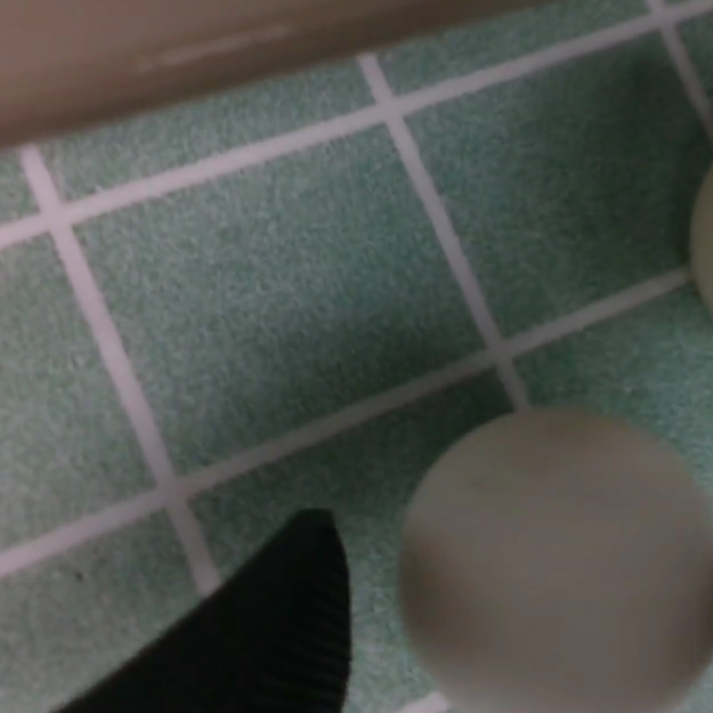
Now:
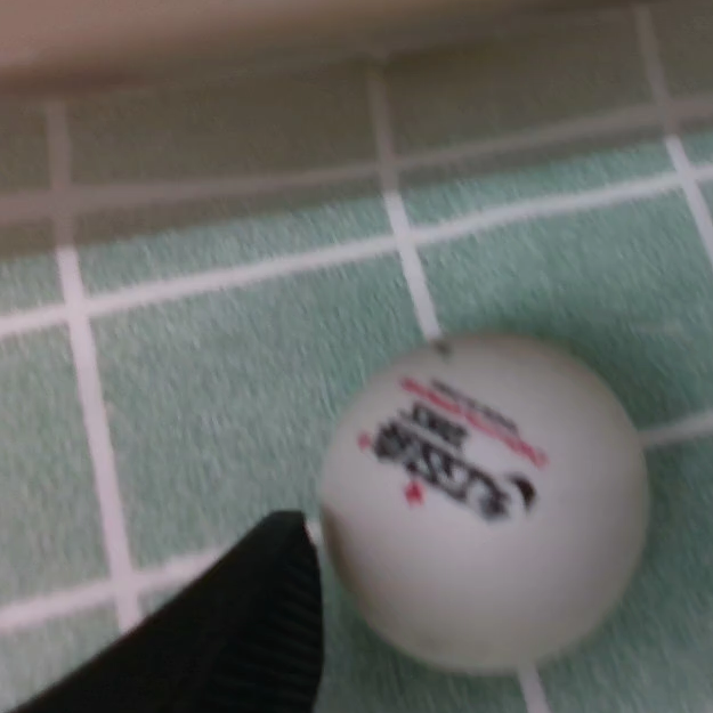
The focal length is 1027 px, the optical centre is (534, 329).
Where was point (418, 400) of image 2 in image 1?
out of view
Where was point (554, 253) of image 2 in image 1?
out of view
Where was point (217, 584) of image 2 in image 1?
on the gripper
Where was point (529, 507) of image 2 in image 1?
out of view
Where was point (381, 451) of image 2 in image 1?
out of view
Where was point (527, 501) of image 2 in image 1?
out of view
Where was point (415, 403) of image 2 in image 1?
out of view
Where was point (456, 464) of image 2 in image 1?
out of view
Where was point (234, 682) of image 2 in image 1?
on the gripper
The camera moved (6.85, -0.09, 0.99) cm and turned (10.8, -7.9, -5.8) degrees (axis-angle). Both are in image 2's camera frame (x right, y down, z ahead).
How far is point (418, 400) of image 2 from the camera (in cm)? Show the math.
In image 1: out of view, so can't triangulate
Depth by eye ~ 11.4 cm
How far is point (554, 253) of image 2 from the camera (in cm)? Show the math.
In image 1: out of view, so can't triangulate
Depth by eye ~ 16.5 cm
